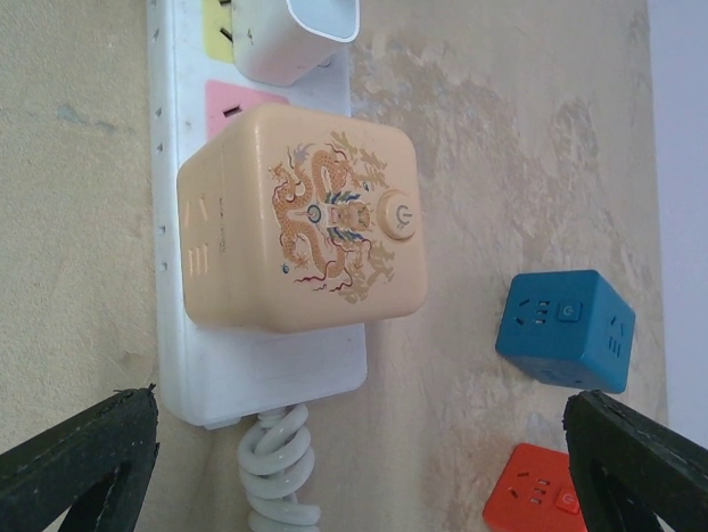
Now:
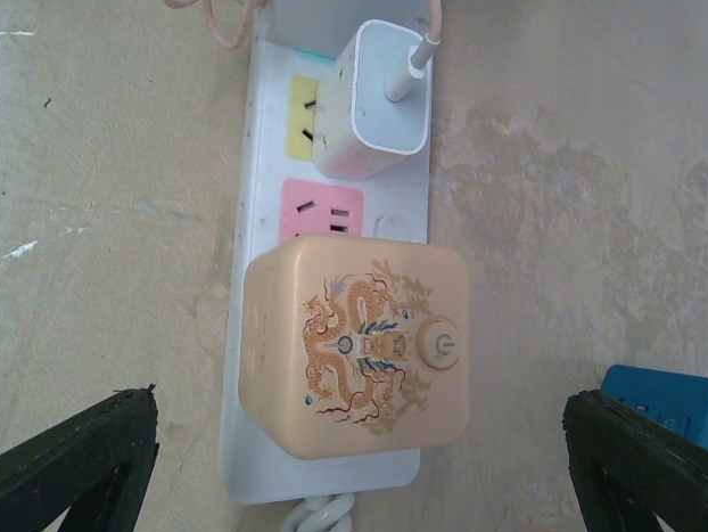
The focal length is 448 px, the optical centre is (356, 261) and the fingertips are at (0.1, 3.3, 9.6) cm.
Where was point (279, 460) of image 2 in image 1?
[234, 371]
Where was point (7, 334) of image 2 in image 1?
out of view
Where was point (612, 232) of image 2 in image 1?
[507, 160]
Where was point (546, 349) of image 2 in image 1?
[466, 263]
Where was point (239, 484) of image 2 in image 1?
[197, 404]
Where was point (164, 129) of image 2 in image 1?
[80, 26]
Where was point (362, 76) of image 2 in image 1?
out of view
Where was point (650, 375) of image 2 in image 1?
[546, 276]
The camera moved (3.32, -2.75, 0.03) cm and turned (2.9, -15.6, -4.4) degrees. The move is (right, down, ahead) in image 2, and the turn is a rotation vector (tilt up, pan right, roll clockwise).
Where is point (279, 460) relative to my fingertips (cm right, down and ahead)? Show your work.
Match in image 1: (234, 371)
Lens distortion: small
Corrected for the turn = (234, 371) rotated by (-2.9, 15.6, 4.4) degrees = (349, 386)
Parallax in y = 386 - 460 = -74 px
Pixels from centre = 386 - 261 = 125 px
Depth = (focal length * move down - pixels from centre * move ahead) / parallax = (448 * (-2.75) - 125 * 0.03) / (-74) = (-1232 - 3.75) / (-74) = -1235.75 / (-74) = 16.7 cm
Right of the camera = (x - centre x) * depth / focal length = (279 - 356) * 16.7 / 448 = -2.9 cm
Down from the camera = (y - centre y) * depth / focal length = (460 - 261) * 16.7 / 448 = 7.4 cm
From the fingertips = (right, down, depth) - fingertips = (-2.9, 7.4, 16.7) - (0.1, 3.3, 9.6) = (-3.0, 4.1, 7.1) cm
Between the fingers? no
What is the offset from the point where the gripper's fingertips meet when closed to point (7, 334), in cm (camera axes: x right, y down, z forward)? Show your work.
Match in image 1: out of view, so can't triangulate
Depth by eye ~ 15.8 cm
Right of the camera ~ -12.5 cm
Down from the camera ~ 2.6 cm
From the fingertips = (right, down, depth) - fingertips = (-12.5, 2.6, 15.8) - (0.1, 3.3, 9.6) = (-12.6, -0.7, 6.2) cm
Between the fingers? no
